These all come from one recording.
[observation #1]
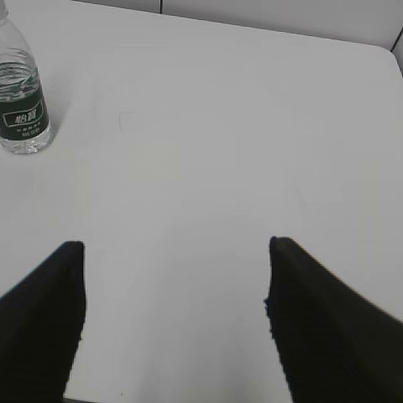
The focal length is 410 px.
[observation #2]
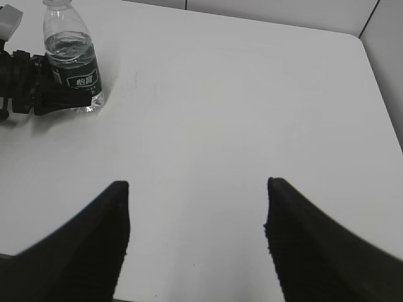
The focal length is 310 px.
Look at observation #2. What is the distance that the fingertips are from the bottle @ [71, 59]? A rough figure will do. 0.33m
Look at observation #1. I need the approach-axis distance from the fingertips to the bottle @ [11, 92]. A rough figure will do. 0.30m
